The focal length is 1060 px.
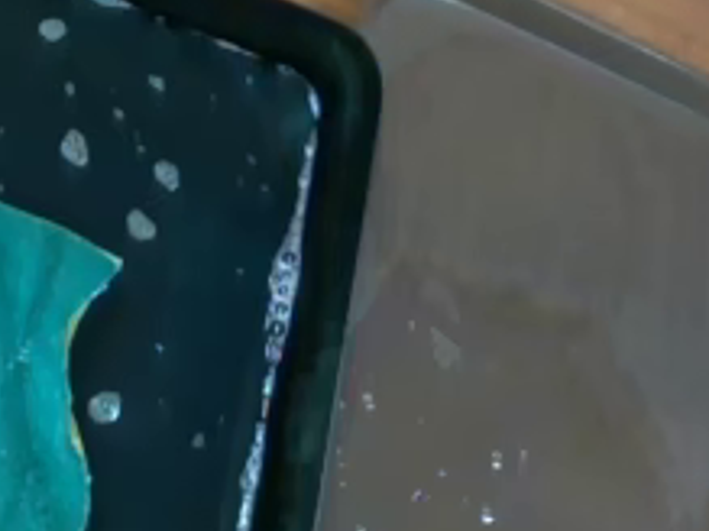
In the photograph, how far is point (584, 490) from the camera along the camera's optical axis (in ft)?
1.598

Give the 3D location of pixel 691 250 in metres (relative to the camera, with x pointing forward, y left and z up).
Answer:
(0.551, -0.162, 0.008)

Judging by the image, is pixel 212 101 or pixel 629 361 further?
pixel 629 361

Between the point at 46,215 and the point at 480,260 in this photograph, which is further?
the point at 480,260

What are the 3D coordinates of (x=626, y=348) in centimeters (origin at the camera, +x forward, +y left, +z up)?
(51.6, -12.2, -3.7)

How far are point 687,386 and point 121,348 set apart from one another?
0.286 meters

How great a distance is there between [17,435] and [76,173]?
104mm

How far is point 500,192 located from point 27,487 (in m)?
0.256

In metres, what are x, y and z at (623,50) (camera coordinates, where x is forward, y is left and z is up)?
(0.537, -0.128, 0.106)

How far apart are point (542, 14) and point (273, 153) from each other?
0.537 ft

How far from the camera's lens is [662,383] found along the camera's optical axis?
0.524m

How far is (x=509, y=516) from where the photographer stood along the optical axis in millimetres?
462

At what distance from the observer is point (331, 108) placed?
441mm

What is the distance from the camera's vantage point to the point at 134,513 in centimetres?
37.3

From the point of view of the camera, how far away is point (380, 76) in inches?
17.80

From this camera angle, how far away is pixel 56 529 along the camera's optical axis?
0.331m

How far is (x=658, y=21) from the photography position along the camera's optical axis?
572mm

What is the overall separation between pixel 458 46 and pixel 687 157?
0.146 m

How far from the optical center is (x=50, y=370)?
13.16 inches

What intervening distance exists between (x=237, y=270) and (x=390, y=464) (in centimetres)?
10.0
